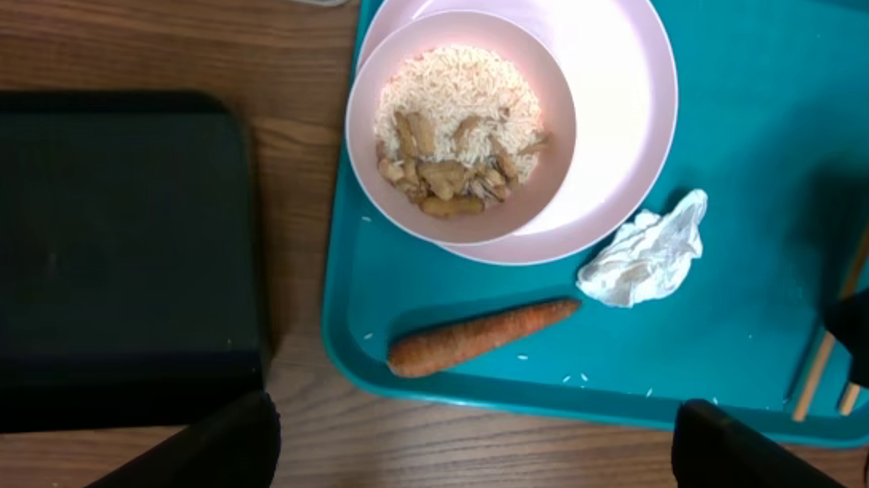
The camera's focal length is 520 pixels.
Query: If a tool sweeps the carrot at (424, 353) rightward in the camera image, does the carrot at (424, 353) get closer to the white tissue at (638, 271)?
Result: yes
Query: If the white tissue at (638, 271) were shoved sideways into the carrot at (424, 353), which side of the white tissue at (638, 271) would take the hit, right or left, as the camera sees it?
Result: left
